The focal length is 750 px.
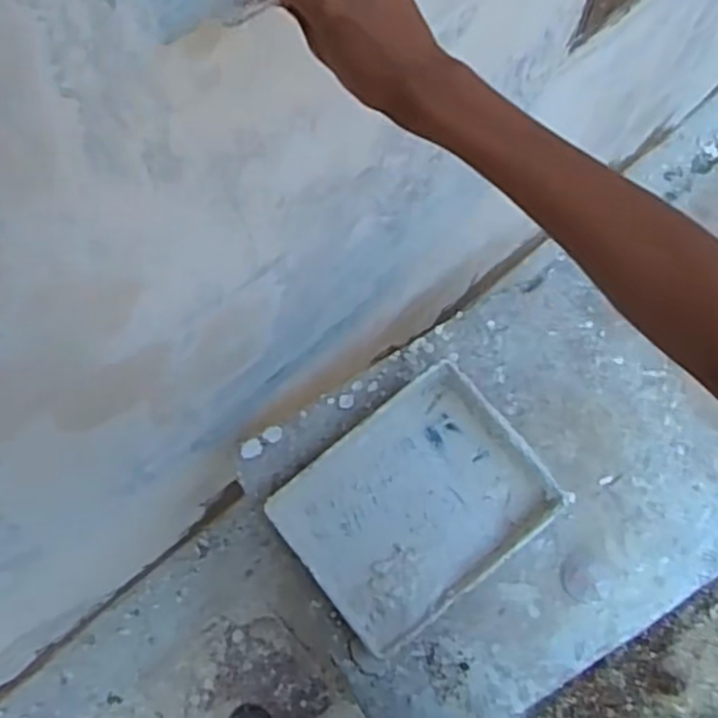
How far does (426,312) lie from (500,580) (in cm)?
63.7

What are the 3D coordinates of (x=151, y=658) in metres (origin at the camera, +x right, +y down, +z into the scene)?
(-0.446, 0.645, 1.606)

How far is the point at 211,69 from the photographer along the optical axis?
564 mm

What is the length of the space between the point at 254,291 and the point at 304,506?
36.5 centimetres

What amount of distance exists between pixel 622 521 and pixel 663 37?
0.842 meters

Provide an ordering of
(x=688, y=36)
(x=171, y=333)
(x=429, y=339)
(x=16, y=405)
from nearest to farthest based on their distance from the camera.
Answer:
(x=16, y=405)
(x=171, y=333)
(x=429, y=339)
(x=688, y=36)

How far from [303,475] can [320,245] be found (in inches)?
14.33

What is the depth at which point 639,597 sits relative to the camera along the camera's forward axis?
112.8 centimetres

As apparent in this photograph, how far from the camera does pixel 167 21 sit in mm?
503

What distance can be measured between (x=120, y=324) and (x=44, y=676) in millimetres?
1193

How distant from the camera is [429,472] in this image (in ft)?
3.734

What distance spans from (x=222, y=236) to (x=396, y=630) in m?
0.626

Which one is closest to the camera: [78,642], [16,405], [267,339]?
[16,405]

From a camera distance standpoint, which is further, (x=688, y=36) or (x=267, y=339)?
(x=688, y=36)

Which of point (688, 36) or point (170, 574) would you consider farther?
point (170, 574)

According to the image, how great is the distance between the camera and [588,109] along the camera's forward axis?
4.242 ft

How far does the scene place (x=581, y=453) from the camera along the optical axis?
1.178 m

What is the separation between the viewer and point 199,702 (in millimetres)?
1594

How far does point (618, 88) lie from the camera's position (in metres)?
1.350

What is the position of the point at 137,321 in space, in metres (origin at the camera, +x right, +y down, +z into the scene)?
(-0.230, -0.039, 0.773)

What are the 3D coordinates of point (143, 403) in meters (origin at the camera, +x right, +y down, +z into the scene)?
(-0.270, 0.055, 0.936)

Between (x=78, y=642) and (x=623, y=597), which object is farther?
(x=78, y=642)

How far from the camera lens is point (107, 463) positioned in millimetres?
1013
